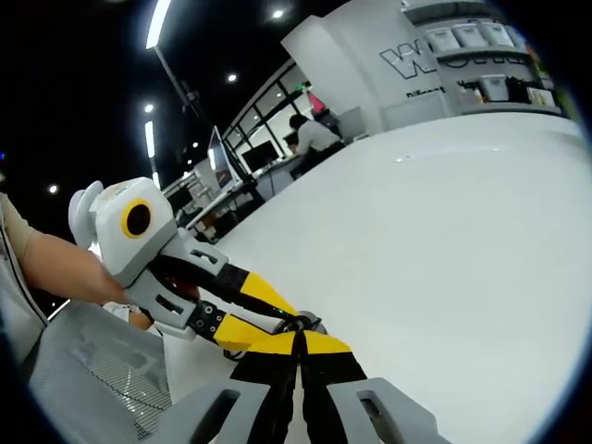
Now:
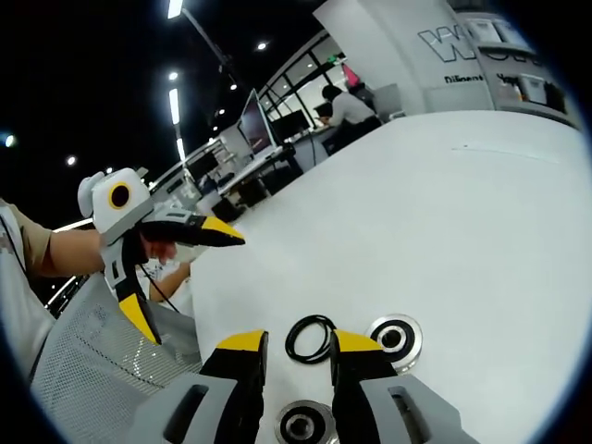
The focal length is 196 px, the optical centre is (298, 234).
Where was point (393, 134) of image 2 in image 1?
[347, 157]
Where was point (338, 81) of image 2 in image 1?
[305, 110]
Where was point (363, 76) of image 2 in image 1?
[328, 102]
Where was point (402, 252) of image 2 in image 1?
[325, 264]
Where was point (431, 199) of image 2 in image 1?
[362, 212]
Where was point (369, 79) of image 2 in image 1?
[334, 104]
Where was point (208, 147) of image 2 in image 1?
[183, 181]
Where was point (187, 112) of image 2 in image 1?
[160, 146]
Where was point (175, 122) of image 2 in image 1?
[150, 156]
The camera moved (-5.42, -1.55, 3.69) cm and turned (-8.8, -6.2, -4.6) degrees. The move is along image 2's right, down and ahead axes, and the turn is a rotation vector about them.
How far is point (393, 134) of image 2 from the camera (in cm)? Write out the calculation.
Match in image 1: (347, 157)
Lens distortion: too large to triangulate
Estimated depth ~ 57.7 cm
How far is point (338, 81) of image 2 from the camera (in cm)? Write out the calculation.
Match in image 1: (305, 110)
Lens distortion: too large to triangulate
Estimated depth ~ 254.3 cm
